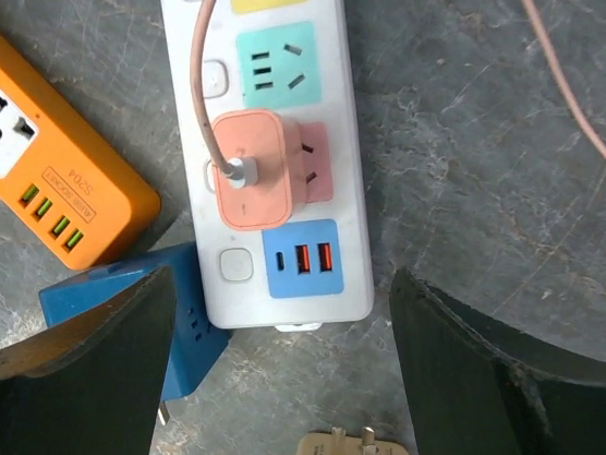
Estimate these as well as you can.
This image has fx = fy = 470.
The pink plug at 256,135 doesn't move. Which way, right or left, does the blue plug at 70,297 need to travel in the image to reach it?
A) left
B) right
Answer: B
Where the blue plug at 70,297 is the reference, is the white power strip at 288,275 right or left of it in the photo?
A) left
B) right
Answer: B
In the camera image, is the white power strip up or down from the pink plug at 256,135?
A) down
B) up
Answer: A
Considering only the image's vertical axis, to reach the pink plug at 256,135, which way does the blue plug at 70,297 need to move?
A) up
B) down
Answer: A
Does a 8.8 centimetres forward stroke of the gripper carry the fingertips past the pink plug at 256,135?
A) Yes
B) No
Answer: A
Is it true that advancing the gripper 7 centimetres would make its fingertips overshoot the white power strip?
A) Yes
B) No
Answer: A
